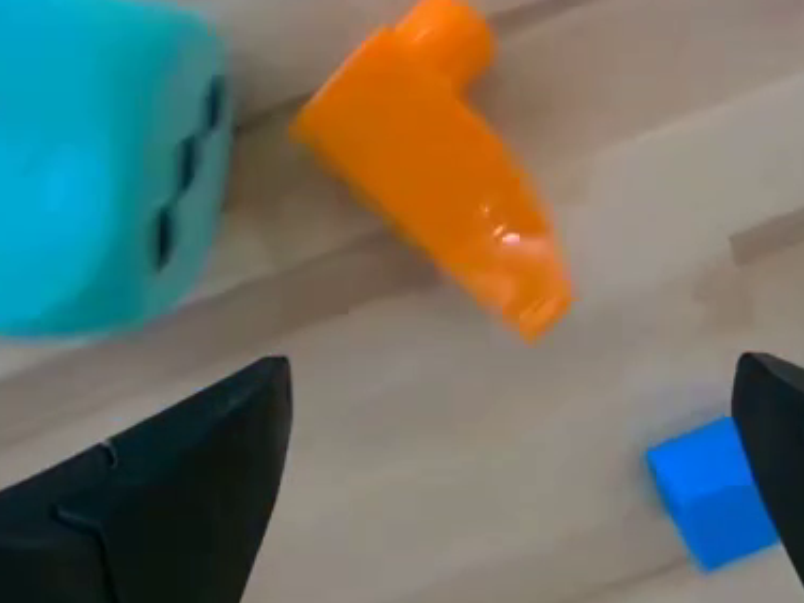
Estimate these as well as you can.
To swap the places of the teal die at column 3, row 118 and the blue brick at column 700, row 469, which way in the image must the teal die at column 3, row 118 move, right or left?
Right

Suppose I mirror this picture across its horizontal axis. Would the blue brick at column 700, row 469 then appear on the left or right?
Right

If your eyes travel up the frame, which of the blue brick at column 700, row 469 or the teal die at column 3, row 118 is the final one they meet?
The teal die

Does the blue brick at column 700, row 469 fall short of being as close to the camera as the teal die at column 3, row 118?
Yes

